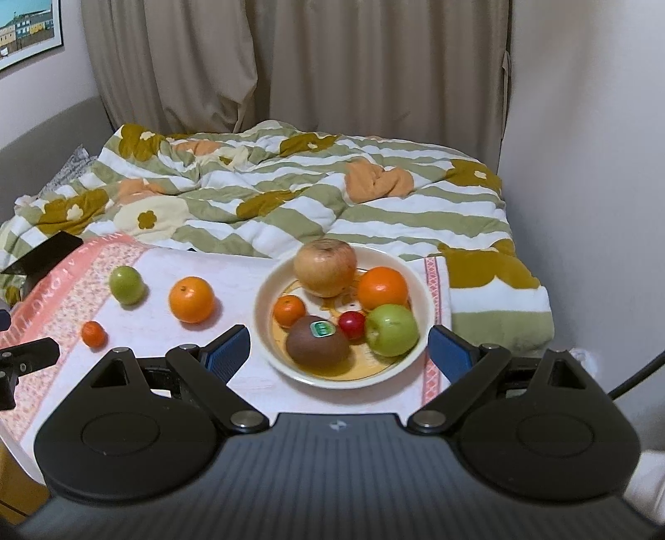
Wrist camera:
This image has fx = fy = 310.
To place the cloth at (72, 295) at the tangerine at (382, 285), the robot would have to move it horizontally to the right in the image.
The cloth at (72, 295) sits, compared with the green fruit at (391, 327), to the left in the photo.
